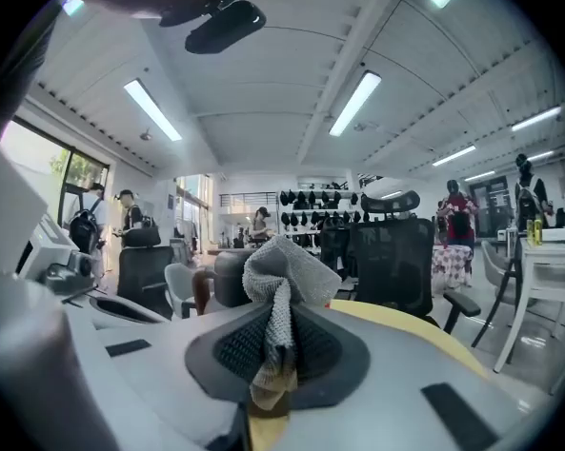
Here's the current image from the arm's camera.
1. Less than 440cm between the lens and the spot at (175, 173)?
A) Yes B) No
A
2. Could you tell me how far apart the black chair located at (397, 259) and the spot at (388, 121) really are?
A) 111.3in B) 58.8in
A
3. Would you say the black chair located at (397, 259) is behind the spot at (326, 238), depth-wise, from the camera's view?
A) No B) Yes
A
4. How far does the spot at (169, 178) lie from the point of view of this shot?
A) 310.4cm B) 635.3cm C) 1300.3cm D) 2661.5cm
A
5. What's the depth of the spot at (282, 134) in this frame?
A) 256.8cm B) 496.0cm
A
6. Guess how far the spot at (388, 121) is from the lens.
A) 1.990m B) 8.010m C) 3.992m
A
